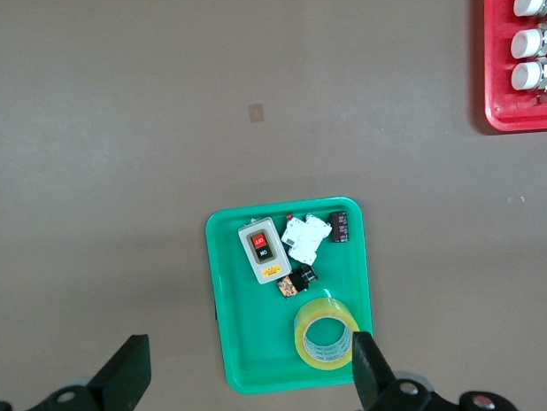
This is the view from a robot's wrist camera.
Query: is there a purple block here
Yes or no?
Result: No.
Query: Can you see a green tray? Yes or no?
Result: Yes.
